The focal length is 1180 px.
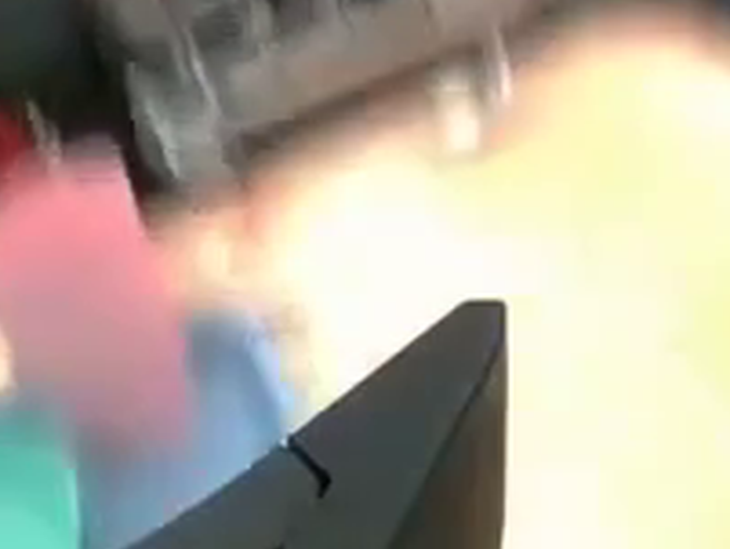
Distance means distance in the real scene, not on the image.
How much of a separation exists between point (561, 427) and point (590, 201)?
0.569ft

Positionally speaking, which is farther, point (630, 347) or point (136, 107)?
point (136, 107)

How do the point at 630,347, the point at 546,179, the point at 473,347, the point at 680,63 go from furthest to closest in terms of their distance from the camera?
1. the point at 680,63
2. the point at 546,179
3. the point at 630,347
4. the point at 473,347

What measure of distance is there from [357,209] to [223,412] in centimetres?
17.4

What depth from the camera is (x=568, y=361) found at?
471 millimetres

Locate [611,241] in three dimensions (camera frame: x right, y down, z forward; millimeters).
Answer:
(115, -15, 540)

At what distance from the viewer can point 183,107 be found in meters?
0.79

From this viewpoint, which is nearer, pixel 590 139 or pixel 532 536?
pixel 532 536

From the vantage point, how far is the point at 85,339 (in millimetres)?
481

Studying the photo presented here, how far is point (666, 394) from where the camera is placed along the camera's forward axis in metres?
0.43

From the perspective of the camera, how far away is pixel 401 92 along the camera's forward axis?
2.582ft

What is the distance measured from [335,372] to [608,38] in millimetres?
358

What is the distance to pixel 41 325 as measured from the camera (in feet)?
1.55

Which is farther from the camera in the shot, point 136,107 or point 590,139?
point 136,107

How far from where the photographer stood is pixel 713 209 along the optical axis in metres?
0.53

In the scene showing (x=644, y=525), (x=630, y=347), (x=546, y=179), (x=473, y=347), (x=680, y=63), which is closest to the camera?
(x=473, y=347)

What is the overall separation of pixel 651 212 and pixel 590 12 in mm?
306

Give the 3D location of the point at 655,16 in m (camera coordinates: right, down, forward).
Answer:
(0.196, -0.174, 0.767)

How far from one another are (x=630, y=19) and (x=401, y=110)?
17.0cm

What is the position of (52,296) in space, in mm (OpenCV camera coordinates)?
(-115, 7, 469)

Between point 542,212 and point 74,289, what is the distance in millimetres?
231

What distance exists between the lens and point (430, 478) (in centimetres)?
7.2

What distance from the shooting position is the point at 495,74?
77.3 cm
